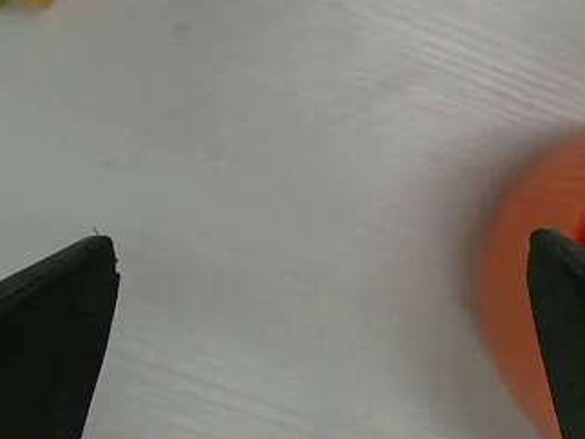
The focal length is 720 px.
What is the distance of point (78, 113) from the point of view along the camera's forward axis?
0.300m

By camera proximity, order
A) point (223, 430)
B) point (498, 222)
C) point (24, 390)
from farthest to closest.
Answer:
point (223, 430) > point (498, 222) > point (24, 390)

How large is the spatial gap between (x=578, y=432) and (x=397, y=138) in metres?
0.204

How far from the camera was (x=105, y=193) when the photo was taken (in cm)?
30.4

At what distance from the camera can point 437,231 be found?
1.026ft

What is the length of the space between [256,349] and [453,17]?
0.167m

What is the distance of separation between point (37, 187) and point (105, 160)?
0.030 meters

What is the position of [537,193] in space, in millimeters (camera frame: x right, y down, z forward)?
(93, -10, 266)

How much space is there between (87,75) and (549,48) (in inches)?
7.88

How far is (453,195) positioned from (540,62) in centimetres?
7.1

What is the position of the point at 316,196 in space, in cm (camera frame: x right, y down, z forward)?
(1.0, -1.0, 30.9)

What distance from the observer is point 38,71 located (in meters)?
0.298

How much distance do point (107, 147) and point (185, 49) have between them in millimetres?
52

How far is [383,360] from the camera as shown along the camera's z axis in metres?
0.317

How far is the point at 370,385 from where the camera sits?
0.318 metres

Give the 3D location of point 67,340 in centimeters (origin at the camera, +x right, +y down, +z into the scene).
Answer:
(-3.8, 2.0, 12.8)

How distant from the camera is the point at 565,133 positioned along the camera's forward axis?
0.311 m

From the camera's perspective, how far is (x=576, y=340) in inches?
4.53

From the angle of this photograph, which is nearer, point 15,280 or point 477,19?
point 15,280

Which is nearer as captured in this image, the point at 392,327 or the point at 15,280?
the point at 15,280

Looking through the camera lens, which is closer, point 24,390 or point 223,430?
point 24,390

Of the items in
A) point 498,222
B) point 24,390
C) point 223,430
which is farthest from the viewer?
point 223,430

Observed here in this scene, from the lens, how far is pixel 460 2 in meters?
0.303
